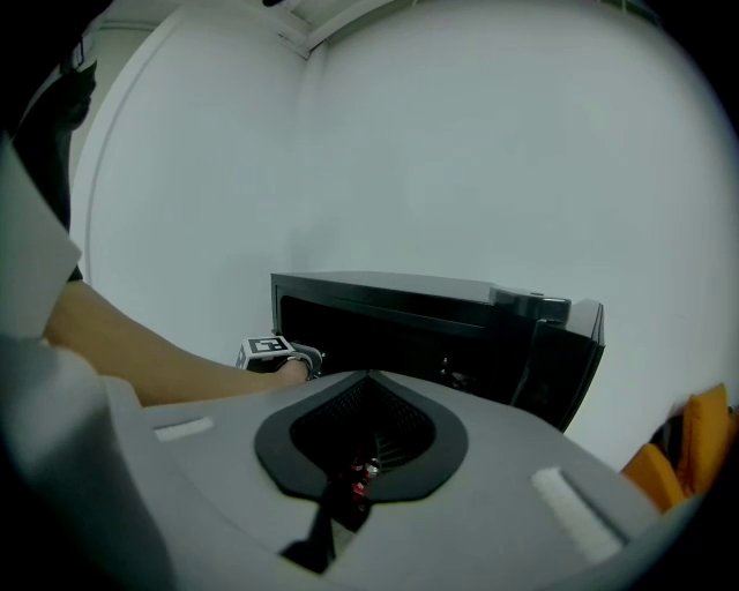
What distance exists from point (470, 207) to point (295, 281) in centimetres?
50.2

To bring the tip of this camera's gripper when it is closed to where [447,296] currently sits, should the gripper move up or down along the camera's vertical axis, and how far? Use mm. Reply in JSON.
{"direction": "up", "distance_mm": 49}

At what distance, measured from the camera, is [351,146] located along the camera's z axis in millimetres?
612

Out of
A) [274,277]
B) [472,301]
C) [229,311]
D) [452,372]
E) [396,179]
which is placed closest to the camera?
[472,301]

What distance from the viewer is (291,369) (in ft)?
0.661

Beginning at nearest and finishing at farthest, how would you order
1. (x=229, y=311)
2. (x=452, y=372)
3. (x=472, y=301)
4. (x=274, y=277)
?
(x=472, y=301), (x=452, y=372), (x=274, y=277), (x=229, y=311)

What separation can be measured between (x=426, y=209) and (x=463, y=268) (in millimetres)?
218

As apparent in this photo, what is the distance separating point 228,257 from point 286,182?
522mm

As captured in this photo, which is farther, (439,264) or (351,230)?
(351,230)

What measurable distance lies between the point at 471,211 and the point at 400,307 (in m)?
0.443

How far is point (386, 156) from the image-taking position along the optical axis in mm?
547

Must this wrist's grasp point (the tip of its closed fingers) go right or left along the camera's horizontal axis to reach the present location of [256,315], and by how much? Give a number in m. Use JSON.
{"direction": "left", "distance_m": 0.593}

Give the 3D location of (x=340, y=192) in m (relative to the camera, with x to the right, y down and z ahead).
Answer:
(-0.124, -0.425, 0.676)

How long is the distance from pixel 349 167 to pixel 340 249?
0.352 meters

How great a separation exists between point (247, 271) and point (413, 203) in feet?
2.673

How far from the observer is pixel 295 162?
0.793m

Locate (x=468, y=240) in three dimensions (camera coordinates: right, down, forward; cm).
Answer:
(28.8, -15.0, 45.8)

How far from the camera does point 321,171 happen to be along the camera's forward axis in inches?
27.98

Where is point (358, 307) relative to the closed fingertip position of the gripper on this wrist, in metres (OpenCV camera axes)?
(-0.006, -0.034, 0.102)

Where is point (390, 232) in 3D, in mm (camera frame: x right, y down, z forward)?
(75, -209, 588)

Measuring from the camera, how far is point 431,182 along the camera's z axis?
1.591 ft

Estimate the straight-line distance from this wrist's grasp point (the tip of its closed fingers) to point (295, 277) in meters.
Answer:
0.208

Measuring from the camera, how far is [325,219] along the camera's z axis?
2.417ft

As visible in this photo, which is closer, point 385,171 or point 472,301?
point 472,301

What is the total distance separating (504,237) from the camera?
40.0 centimetres

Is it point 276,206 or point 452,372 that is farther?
point 276,206

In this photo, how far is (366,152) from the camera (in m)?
0.584
